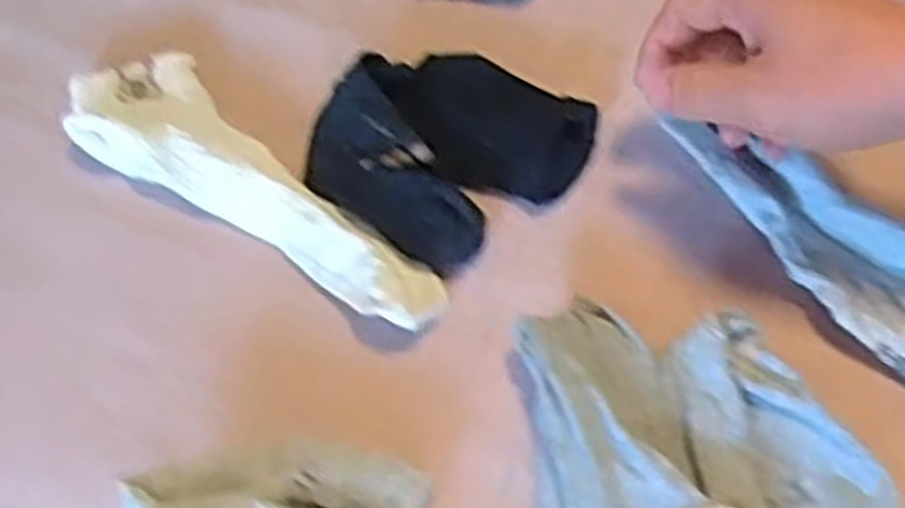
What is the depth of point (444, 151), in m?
0.519
